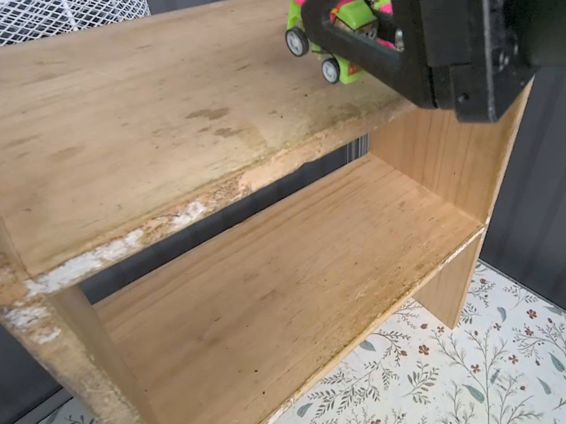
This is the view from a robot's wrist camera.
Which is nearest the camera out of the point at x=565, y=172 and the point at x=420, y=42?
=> point at x=420, y=42
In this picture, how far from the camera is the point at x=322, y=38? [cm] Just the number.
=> 18
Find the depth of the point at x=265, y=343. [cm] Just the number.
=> 37
